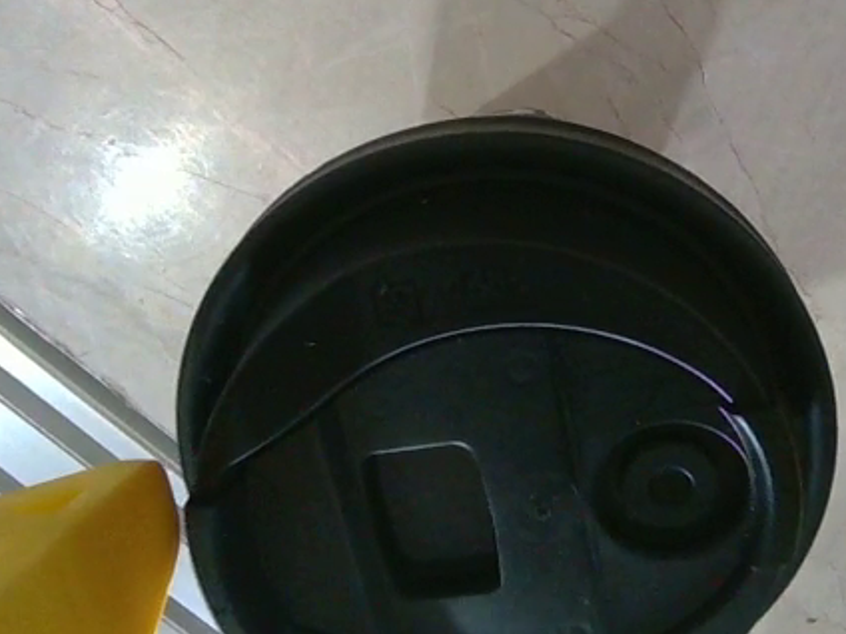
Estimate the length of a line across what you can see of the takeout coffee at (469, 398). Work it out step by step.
Real size ~ 8.4 cm
Edge pixels: (178, 398), (833, 398)
Size in pixels = 833 - 178 = 655 px
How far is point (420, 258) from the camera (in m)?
0.086
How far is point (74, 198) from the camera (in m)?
0.215
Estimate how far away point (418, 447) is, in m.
0.091
